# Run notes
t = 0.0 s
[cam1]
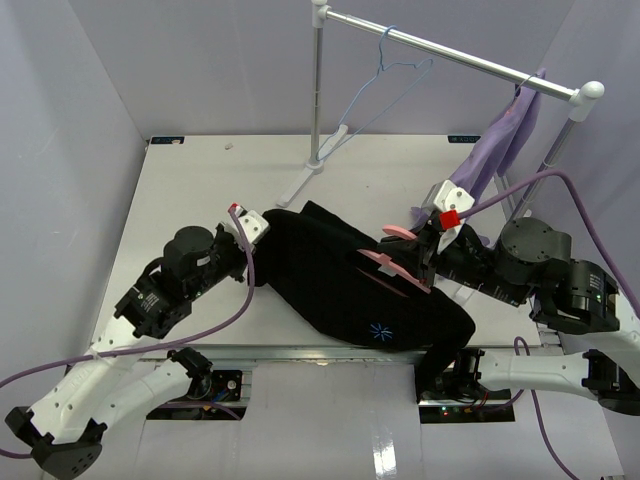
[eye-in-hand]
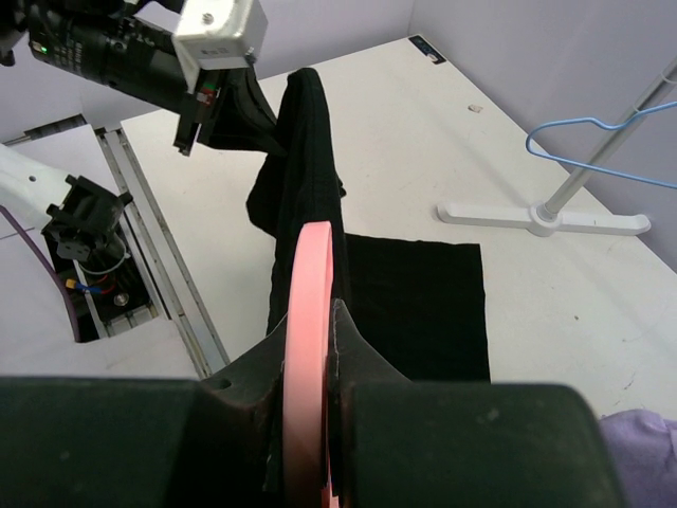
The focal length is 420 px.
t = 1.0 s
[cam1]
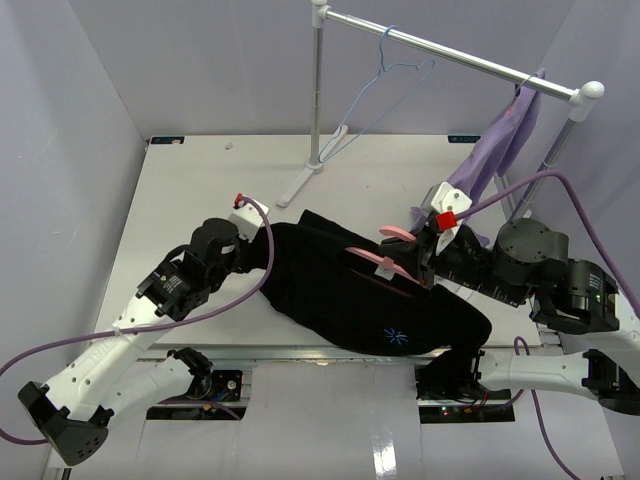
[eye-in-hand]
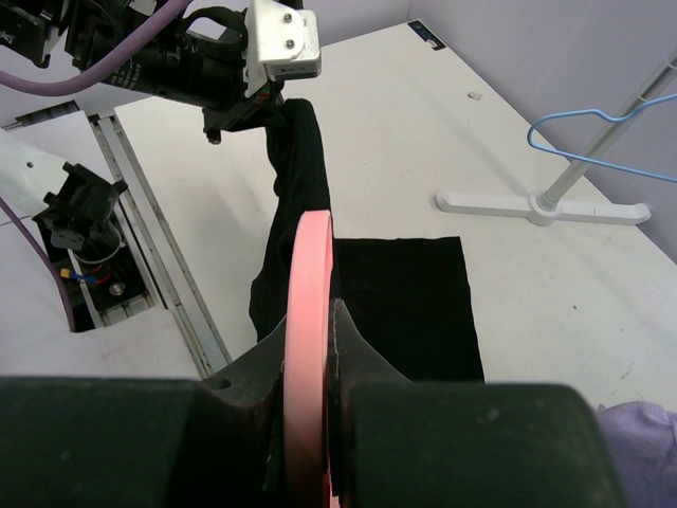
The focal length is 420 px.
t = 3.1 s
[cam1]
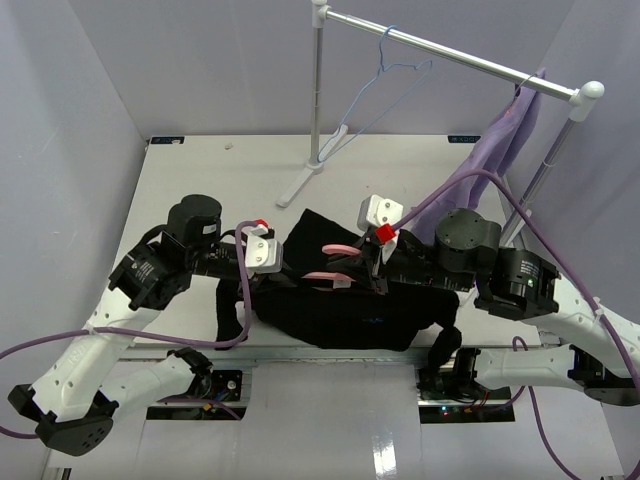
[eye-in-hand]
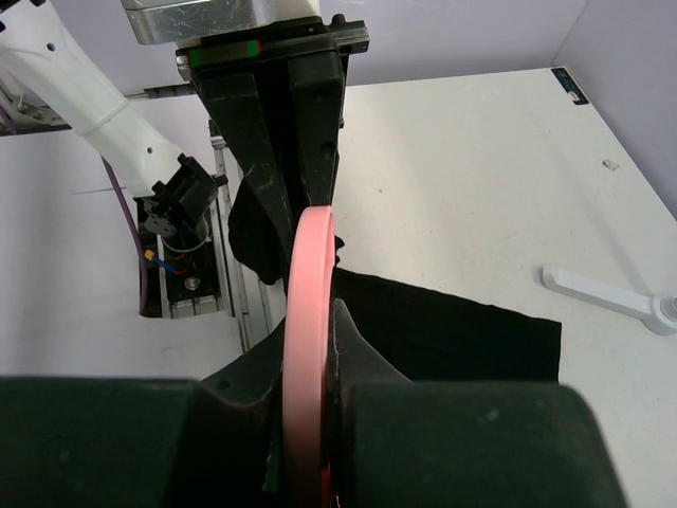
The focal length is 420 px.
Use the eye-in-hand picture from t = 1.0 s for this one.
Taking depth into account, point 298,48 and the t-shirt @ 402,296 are 39.7 centimetres apart.
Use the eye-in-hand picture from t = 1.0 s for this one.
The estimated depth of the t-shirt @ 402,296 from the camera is 61.0 centimetres.
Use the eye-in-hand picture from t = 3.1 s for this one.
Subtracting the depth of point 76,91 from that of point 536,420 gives -35.7 centimetres.
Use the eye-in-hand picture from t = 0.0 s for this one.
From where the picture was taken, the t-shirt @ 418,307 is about 61.4 centimetres away.
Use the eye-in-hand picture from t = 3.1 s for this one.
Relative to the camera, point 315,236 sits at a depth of 9.3 centimetres.
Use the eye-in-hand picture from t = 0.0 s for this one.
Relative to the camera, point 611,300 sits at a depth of 65.2 centimetres.
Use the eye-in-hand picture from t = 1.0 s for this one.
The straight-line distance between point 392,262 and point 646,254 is 44.0 centimetres.
